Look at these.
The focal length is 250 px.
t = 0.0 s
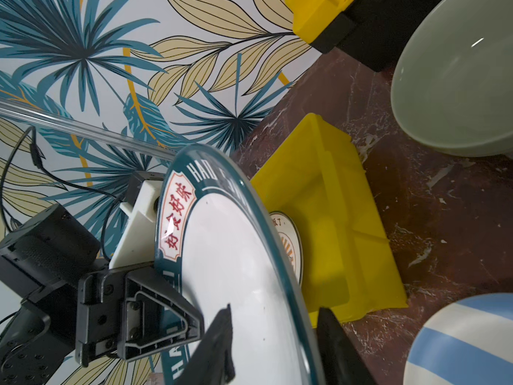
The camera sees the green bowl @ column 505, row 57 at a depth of 222 mm.
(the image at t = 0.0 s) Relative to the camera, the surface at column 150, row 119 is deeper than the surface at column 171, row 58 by 219 mm.
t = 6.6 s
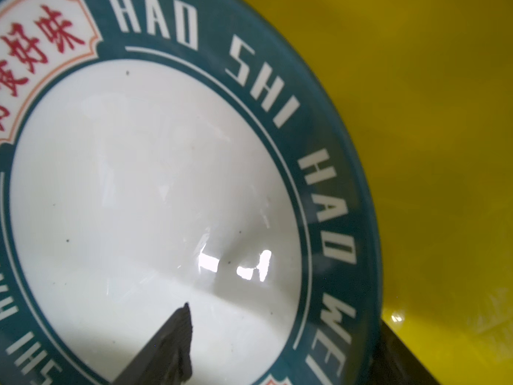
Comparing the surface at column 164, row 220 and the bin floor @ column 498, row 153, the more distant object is the surface at column 164, row 220.
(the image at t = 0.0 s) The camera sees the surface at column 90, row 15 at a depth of 531 mm.
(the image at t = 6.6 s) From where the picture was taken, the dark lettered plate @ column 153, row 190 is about 110 mm away.
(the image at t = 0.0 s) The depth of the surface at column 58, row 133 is 833 mm.
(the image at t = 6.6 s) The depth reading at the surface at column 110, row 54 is 95 mm.
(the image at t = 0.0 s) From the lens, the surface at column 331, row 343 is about 75 mm away.
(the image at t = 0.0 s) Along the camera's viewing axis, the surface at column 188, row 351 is 210 mm out.
